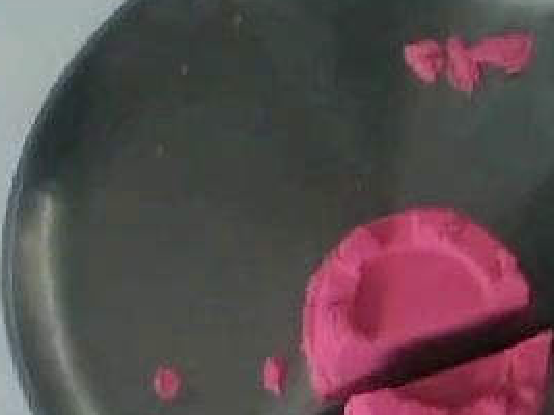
(1) Measure the plate at pixel [469, 52] to the black knife at pixel [548, 324], straight line.
(A) 0.027 m
(B) 0.043 m
(C) 0.067 m
(D) 0.105 m
Solution: (D)
(2) farther from camera: the spot at [181, 59] or the pink dough at pixel [420, 287]?
(A) the spot at [181, 59]
(B) the pink dough at pixel [420, 287]
Solution: (A)
(3) Give the depth of the spot at [330, 152] relative to the camera.
(A) 0.370 m
(B) 0.231 m
Solution: (A)
(4) From where this photo was taken, how far away is the plate at pixel [469, 52]?
(A) 0.379 m
(B) 0.098 m
(C) 0.241 m
(D) 0.154 m
Solution: (A)
(5) Depth to the black knife at pixel [548, 324], please.
(A) 0.692 m
(B) 0.336 m
Solution: (B)
(6) Is the spot at [345, 262] nearer to the camera than the spot at [337, 171], or the other way round?
(A) the spot at [345, 262]
(B) the spot at [337, 171]
Solution: (A)
(7) Camera distance of the spot at [546, 260]?
(A) 0.630 m
(B) 0.348 m
(C) 1.142 m
(D) 2.069 m
Solution: (B)
